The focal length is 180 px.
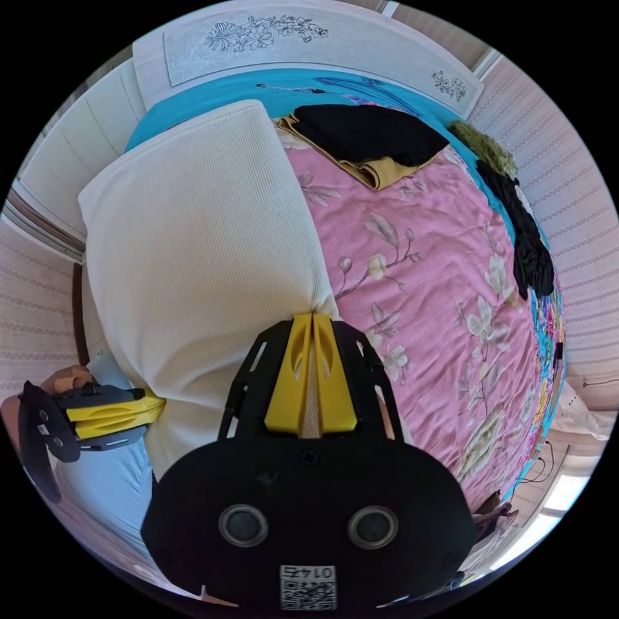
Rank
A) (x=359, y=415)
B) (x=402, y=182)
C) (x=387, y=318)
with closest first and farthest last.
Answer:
(x=359, y=415), (x=387, y=318), (x=402, y=182)

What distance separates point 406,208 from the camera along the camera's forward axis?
0.188m

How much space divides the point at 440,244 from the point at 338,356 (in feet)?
0.710

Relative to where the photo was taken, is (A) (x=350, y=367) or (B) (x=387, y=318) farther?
(B) (x=387, y=318)

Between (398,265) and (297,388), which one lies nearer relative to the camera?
(297,388)

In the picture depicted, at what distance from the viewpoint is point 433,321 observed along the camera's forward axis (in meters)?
0.176

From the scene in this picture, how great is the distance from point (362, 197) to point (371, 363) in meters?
0.198

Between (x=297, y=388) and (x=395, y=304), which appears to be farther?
(x=395, y=304)

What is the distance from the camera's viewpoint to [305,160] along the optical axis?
0.582 feet

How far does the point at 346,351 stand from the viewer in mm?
88

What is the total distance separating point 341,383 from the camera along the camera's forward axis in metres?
0.073

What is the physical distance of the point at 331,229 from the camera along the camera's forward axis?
0.165 meters

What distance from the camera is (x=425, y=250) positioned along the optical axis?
181mm

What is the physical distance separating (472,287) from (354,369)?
25.0 centimetres

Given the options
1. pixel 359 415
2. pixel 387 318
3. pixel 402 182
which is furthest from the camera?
pixel 402 182

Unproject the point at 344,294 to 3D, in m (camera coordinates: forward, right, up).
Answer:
(0.157, 0.029, 0.019)

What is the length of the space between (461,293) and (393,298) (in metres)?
0.123

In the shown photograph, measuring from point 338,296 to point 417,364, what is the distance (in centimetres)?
11.3

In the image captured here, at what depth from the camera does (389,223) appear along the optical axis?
179 mm

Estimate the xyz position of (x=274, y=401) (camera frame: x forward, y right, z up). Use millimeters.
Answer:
(66, -15, -34)

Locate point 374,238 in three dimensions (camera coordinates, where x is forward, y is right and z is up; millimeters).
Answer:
(171, 66, 80)

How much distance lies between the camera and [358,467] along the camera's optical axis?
0.133 feet
